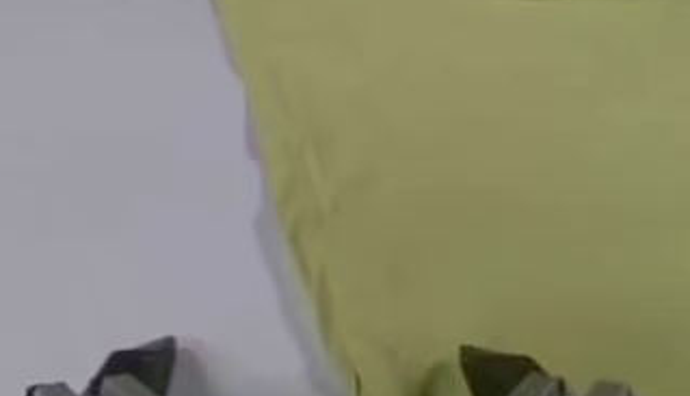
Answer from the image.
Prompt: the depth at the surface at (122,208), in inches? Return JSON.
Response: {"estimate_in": 11.2}

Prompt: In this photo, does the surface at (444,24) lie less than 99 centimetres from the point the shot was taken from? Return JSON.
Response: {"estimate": true}

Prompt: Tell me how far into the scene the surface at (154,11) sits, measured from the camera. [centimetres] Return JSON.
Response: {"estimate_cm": 45.9}

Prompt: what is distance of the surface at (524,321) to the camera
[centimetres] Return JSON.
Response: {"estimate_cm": 25.8}

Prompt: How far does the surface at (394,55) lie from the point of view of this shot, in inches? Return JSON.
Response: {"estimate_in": 17.0}

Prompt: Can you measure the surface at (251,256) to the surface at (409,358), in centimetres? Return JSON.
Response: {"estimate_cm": 7.3}

